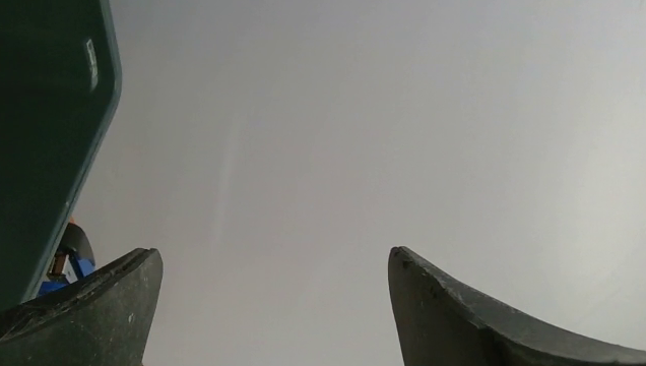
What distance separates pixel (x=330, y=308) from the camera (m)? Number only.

0.643

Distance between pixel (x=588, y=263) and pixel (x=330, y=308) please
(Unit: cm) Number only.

33.3

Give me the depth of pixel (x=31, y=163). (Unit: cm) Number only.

25.2

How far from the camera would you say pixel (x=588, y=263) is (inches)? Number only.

20.8

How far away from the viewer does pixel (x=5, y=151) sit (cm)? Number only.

25.1

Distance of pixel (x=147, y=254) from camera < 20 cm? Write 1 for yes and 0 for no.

1

